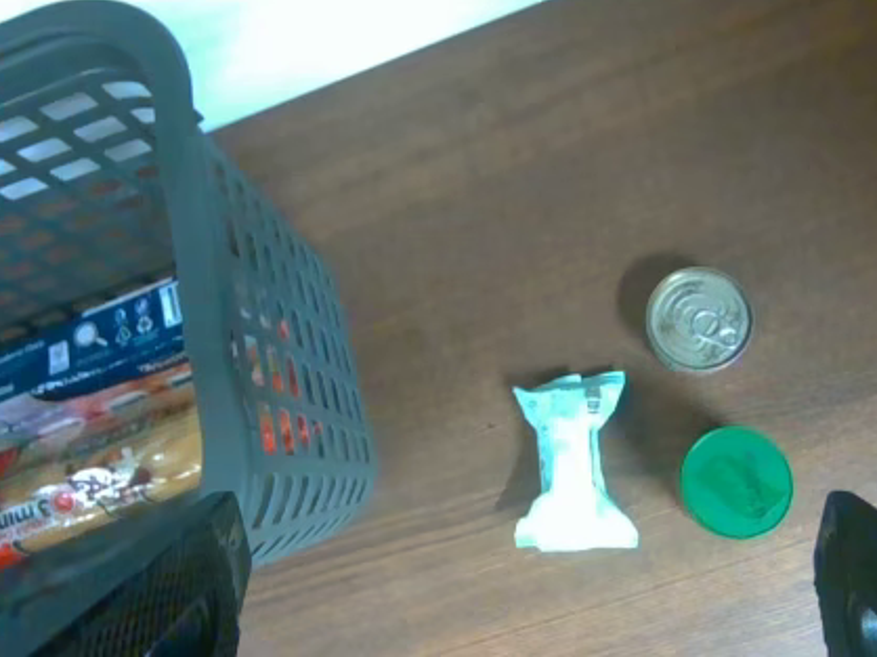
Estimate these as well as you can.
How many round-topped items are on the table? There are two round-topped items on the table.
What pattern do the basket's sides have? The sides have a grid of small openings.
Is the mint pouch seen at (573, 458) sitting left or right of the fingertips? Right
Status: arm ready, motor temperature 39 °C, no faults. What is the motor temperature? 39 °C
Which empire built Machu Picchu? The Inca Empire
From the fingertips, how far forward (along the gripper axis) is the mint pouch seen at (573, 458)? ~298 mm
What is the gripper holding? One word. Nothing
